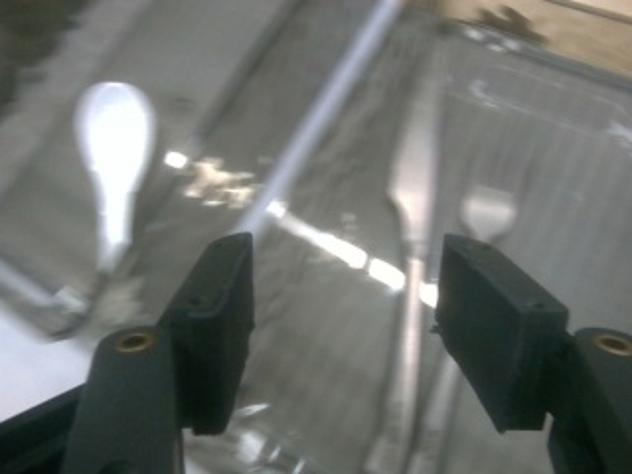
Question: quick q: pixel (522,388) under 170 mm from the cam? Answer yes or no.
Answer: Yes

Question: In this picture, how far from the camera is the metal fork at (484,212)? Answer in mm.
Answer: Around 222 mm

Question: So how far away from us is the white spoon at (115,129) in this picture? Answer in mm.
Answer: Around 246 mm

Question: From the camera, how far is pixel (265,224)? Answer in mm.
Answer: Around 237 mm

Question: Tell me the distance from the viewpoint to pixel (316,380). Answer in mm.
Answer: Around 209 mm

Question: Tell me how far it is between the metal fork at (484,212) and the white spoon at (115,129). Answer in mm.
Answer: Around 210 mm

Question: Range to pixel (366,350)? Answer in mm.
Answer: Around 210 mm

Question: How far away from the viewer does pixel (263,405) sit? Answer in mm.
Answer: Around 209 mm

